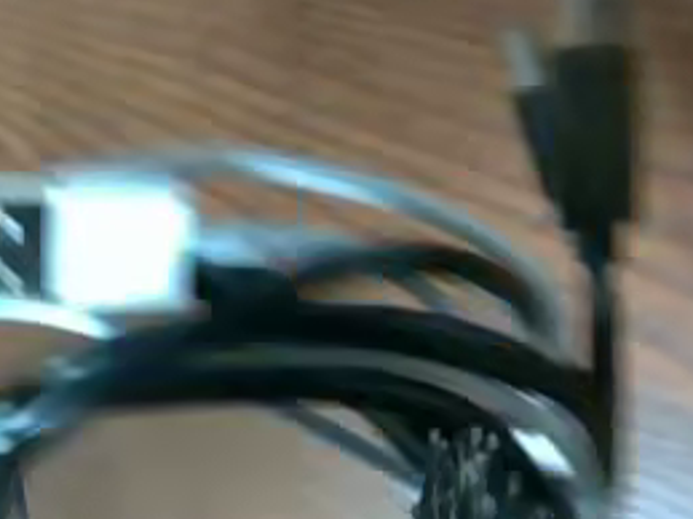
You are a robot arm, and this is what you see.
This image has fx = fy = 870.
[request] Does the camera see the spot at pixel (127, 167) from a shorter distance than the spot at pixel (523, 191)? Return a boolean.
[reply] False
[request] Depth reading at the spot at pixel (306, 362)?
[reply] That's 10.9 cm.
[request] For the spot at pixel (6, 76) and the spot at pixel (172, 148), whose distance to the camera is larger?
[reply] The spot at pixel (6, 76) is deeper.
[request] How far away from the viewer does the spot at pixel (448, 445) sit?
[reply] Around 9.3 cm.
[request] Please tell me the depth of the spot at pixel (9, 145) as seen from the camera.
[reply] It's 45.1 cm away.
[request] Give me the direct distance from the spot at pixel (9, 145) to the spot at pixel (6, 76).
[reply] Close to 4.1 cm.
